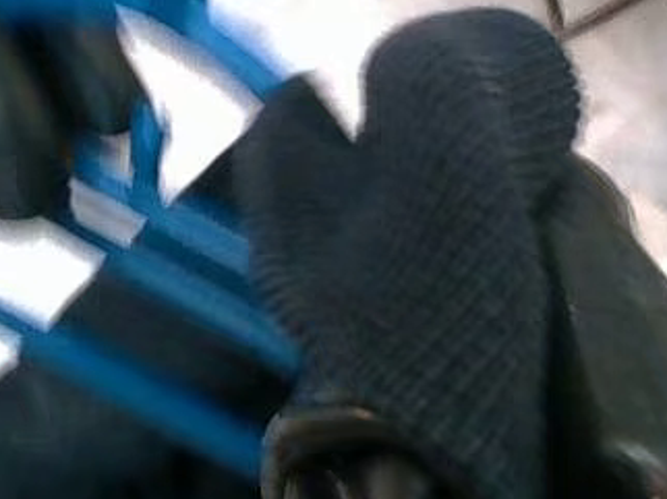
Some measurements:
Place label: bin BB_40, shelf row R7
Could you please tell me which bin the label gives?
The label gives bin BB_40.
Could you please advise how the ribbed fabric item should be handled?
Grip a fold of it gently and lift it slowly, so that it doesn't snag or stretch.
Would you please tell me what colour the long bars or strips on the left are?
They are blue.
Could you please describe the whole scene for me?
A dark, ribbed piece of fabric fills much of the view, with blurry blue bars or strips to its left. Other dark items sit around it, and a pale surface shows in the background. The picture is quite blurred, so some of the objects are hard to identify.
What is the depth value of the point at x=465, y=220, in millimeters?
About 61 millimeters
